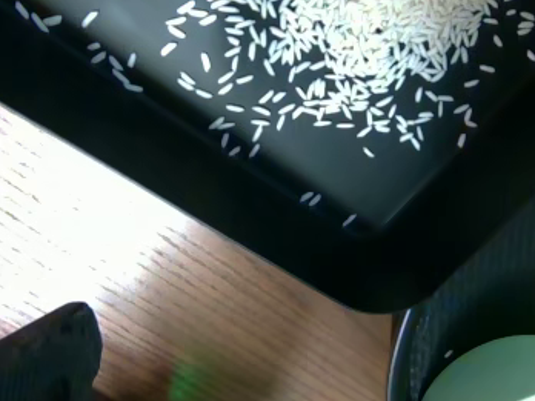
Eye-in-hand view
What is the projected distance from the fingertips to the black tray at column 432, row 195 along the approach direction?
A. 0.112 m
B. 0.235 m
A.
Is my end effector aligned on the black tray at column 432, row 195 inside 0.031 m?
A. Yes
B. No
B.
